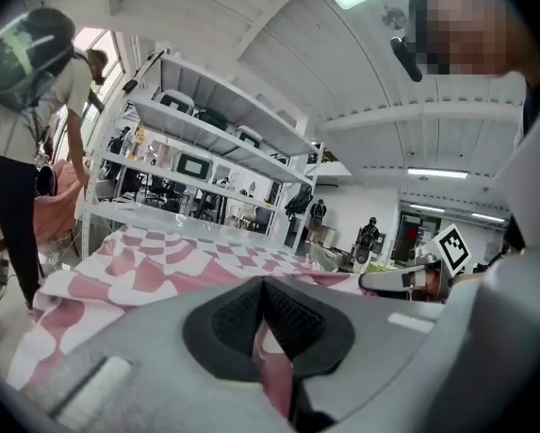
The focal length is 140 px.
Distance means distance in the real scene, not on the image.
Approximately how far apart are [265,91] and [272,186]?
284.3 cm

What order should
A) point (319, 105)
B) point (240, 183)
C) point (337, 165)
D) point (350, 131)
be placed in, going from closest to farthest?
point (319, 105)
point (350, 131)
point (337, 165)
point (240, 183)

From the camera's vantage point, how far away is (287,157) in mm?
2134

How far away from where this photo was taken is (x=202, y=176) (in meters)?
1.020

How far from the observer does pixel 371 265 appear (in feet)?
4.914

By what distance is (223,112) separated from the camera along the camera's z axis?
129.5 cm

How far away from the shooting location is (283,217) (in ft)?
6.956

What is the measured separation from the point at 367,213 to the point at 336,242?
1473 millimetres

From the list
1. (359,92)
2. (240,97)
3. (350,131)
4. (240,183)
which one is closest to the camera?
(240,97)

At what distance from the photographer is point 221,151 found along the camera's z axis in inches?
55.27

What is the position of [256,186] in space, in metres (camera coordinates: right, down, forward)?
(-0.462, -1.066, 4.912)

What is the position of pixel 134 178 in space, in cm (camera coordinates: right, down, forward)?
(-190.1, -50.7, 146.7)

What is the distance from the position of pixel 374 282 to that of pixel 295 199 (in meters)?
1.512

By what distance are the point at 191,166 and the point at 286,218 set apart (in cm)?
152.3

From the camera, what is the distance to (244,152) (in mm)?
1249

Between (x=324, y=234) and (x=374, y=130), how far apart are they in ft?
12.756

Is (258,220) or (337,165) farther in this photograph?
(337,165)

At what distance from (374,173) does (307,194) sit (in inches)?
125.35

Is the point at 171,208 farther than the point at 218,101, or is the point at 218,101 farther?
the point at 171,208

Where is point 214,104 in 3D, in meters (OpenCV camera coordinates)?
(-0.567, -1.161, 1.158)

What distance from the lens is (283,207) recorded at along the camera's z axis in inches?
83.03

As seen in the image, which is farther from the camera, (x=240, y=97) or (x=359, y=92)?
(x=359, y=92)

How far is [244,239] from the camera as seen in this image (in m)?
1.418
